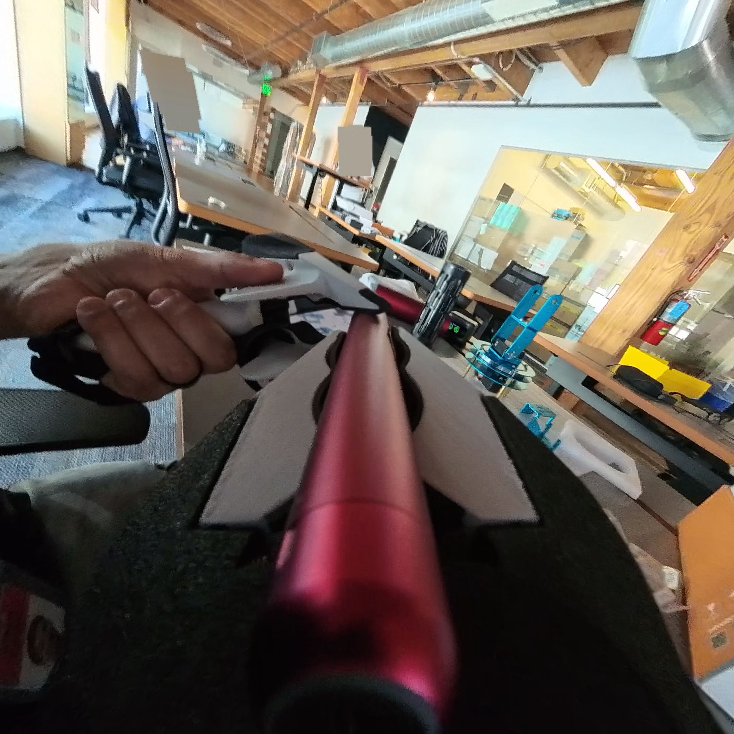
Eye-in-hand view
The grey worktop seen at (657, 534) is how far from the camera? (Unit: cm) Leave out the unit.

42.3

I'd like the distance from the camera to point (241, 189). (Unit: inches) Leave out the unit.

67.5

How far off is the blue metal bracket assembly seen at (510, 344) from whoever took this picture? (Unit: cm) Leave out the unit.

56.2

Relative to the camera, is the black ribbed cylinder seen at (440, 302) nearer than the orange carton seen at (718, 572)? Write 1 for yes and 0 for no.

0

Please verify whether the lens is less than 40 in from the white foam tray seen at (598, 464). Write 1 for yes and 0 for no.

1

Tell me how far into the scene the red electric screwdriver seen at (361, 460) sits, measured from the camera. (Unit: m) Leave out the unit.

0.057

